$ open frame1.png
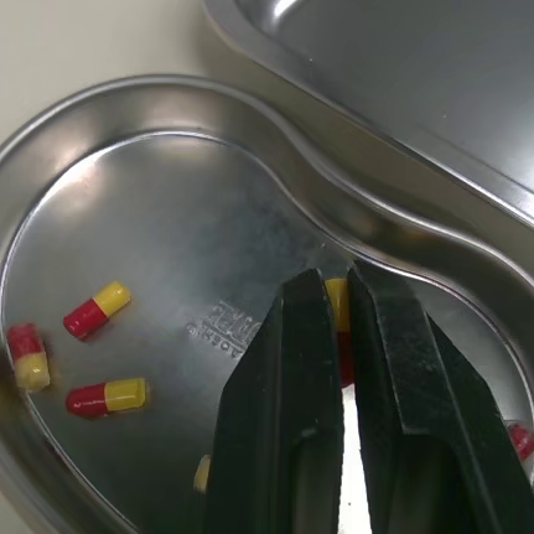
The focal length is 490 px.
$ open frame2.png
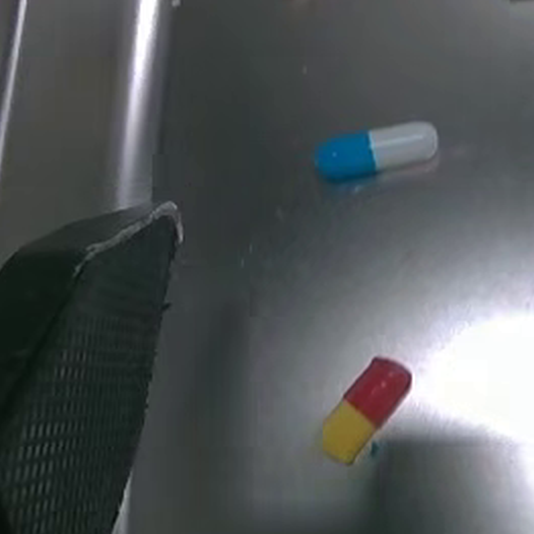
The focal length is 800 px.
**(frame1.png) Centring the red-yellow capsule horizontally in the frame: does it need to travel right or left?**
right

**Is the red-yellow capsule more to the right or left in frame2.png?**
right

